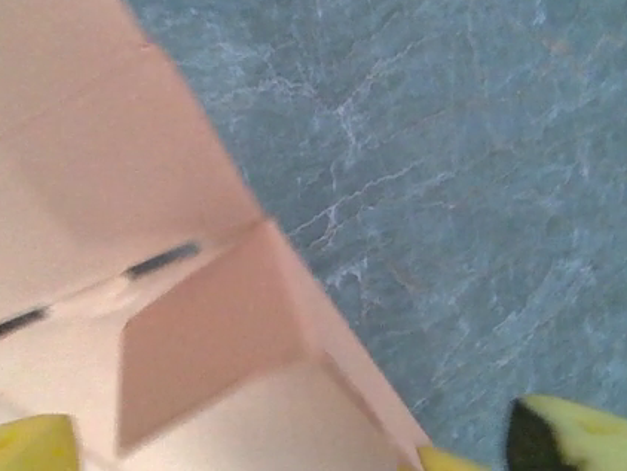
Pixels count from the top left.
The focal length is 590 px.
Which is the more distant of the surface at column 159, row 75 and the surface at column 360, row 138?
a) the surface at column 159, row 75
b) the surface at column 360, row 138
b
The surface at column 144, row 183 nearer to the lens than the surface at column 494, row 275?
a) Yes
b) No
a
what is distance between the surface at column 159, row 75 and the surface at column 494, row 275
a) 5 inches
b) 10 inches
b
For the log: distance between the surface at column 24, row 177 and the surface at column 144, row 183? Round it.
1 inch
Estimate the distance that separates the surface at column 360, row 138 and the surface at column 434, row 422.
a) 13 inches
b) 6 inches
b
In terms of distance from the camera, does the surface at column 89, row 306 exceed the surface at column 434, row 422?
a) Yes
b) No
b
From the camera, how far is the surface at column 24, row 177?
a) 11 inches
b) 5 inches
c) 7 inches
b
